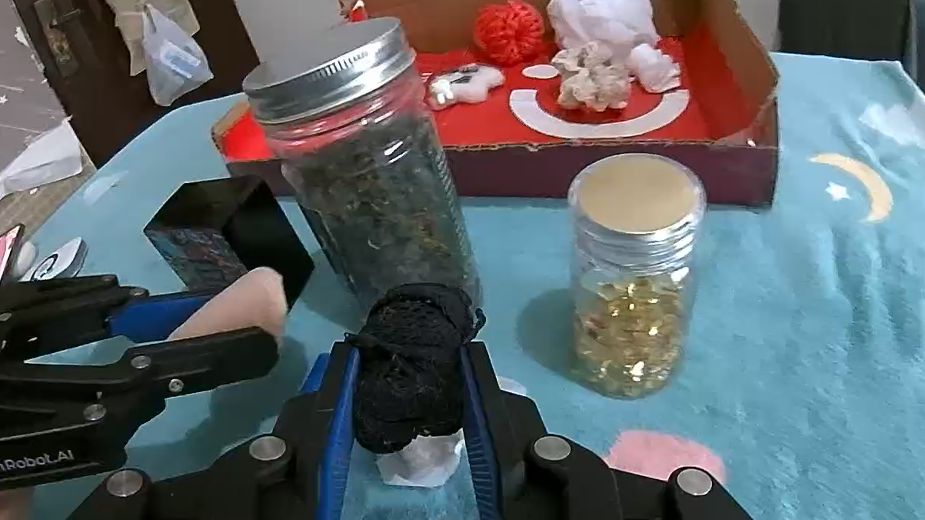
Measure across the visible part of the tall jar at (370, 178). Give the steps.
True span ≈ 5.3 cm
Edges: (300, 205), (443, 151)
Span in the image = √((443 − 300)² + (205 − 151)²) = 153 px
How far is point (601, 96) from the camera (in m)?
0.272
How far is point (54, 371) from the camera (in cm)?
11.1
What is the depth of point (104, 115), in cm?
120.4
